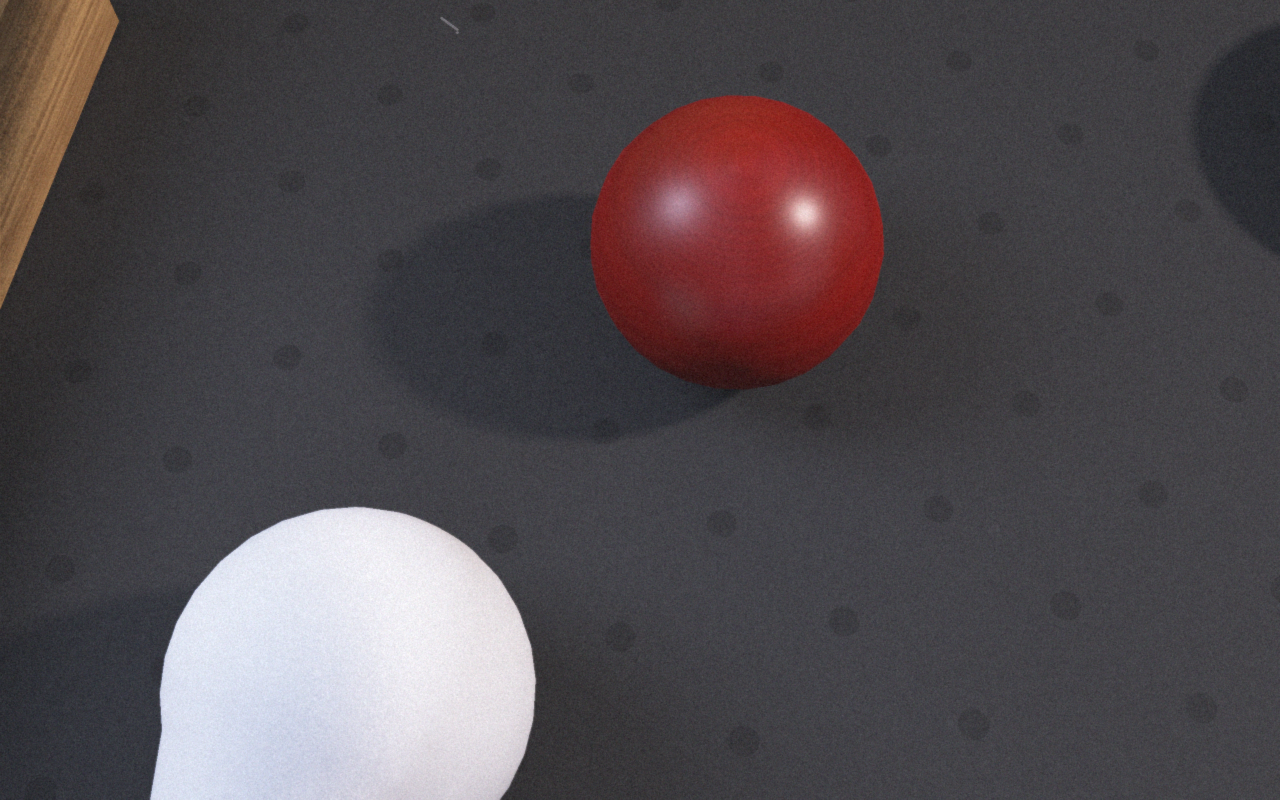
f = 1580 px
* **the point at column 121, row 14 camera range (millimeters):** 276
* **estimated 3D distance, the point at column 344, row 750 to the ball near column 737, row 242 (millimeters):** 83
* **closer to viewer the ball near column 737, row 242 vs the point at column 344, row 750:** point at column 344, row 750
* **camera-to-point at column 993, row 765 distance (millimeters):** 220
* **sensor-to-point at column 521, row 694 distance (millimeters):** 194
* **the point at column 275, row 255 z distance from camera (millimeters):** 255
